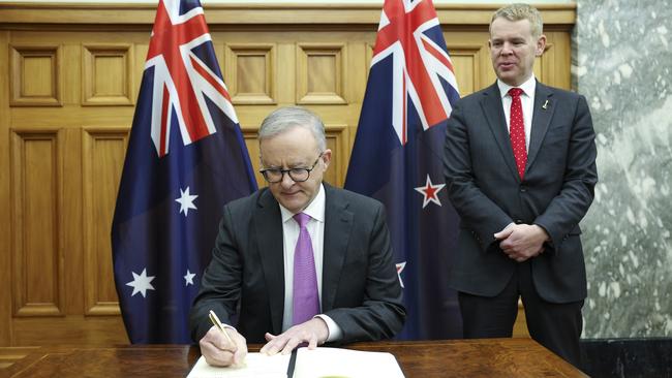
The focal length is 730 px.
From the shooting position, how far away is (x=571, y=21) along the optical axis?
372 centimetres

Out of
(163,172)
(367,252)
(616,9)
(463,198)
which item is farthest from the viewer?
(616,9)

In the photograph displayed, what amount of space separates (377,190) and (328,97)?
742 mm

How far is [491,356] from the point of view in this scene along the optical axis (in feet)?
5.10

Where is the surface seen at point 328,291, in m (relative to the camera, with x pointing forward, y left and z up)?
(1.94, 0.02, -0.27)

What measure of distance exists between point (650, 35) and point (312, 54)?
5.65 feet

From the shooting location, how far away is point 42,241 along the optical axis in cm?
366

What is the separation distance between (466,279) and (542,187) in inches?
16.4

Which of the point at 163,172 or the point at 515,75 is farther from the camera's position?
the point at 163,172

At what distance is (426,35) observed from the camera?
3205 mm

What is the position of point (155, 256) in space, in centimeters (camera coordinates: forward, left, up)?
(313, 78, -29)

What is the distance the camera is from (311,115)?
192 centimetres

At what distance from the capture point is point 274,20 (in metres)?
3.64

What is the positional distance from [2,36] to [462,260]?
2552mm

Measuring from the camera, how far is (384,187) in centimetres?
319

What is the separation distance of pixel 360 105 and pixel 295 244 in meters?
1.85

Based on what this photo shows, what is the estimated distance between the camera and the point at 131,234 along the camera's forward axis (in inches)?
122

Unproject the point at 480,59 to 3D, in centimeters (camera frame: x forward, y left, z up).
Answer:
(377, -75, 67)

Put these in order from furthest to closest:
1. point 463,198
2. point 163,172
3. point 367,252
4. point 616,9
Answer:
point 616,9 > point 163,172 > point 463,198 > point 367,252

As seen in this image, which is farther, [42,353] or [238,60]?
[238,60]

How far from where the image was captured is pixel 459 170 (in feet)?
8.59

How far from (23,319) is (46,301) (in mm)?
144
